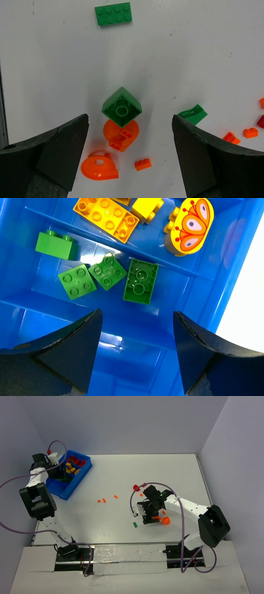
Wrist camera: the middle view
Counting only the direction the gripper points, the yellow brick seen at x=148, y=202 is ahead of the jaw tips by 10.7 cm.
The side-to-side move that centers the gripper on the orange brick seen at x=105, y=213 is 3.6 cm to the left.
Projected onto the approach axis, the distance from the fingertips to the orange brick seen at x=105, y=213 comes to 10.3 cm.
